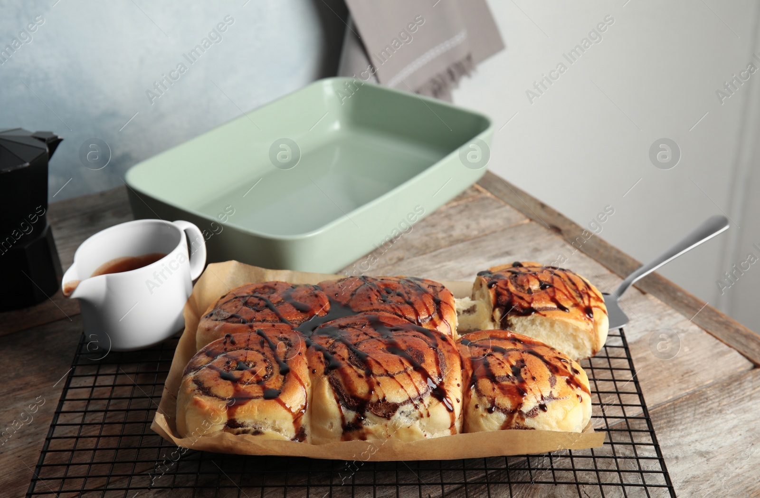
the white ceramic pitcher located at x=137, y=288 depth estimate (centimeters)	54.2
sensor-to-cinnamon roll located at x=382, y=381 distance (centimeters)	48.5
depth of the parchment paper located at x=342, y=449 (centimeters)	47.1
the green ceramic baking dish located at x=315, y=175 depth from viewpoint (centimeters)	77.6
the spot at x=144, y=132 to the freshly baked cinnamon roll located at x=539, y=307 depth separation (centimeters)	29.7
camera range gap the spot at x=434, y=43 over the spot at x=415, y=260 (centimeters)	27.6
